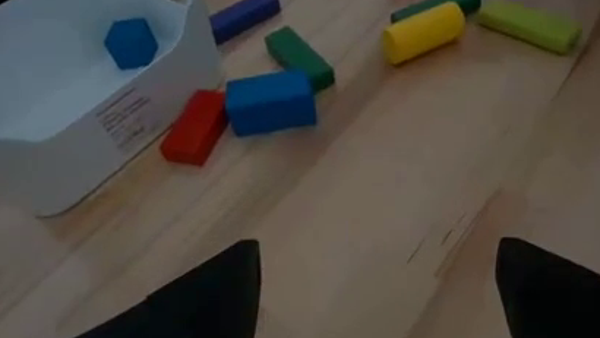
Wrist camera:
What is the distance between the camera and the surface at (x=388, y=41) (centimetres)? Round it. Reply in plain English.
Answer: The distance from the camera to the surface at (x=388, y=41) is 36 centimetres.
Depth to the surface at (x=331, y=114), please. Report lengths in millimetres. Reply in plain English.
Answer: Looking through the camera, the surface at (x=331, y=114) is about 356 millimetres away.
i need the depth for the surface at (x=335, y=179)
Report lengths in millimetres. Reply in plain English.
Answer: The surface at (x=335, y=179) is at a depth of 316 millimetres.
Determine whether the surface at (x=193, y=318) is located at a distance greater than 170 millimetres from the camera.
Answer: no
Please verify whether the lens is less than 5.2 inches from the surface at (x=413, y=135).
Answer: no
